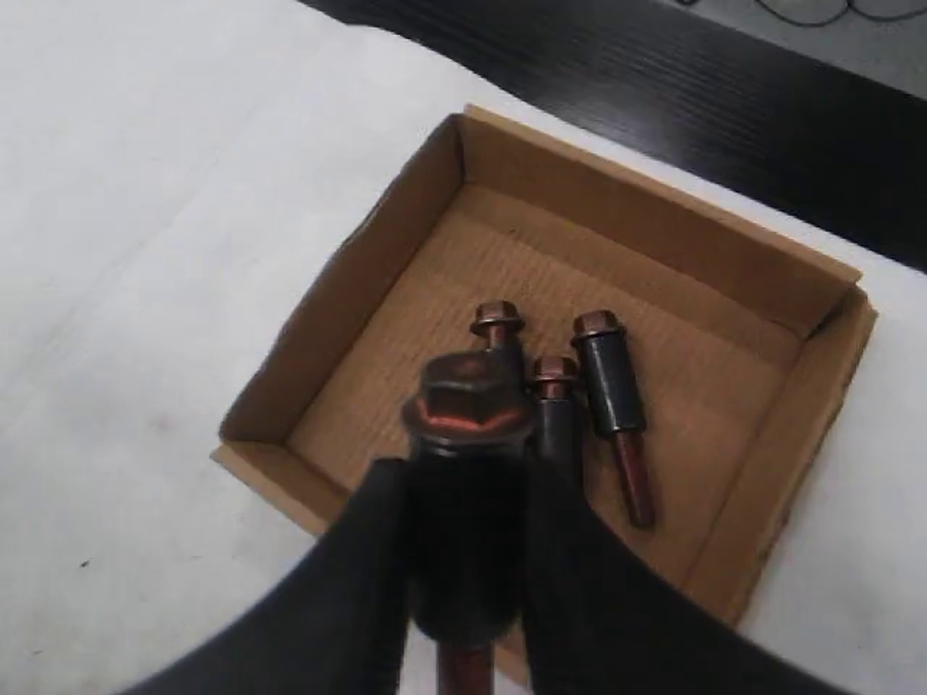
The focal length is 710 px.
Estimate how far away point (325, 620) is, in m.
0.072
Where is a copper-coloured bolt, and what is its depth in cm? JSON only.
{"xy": [600, 343], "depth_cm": 25.6}
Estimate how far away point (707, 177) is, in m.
0.296
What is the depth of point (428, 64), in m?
0.330
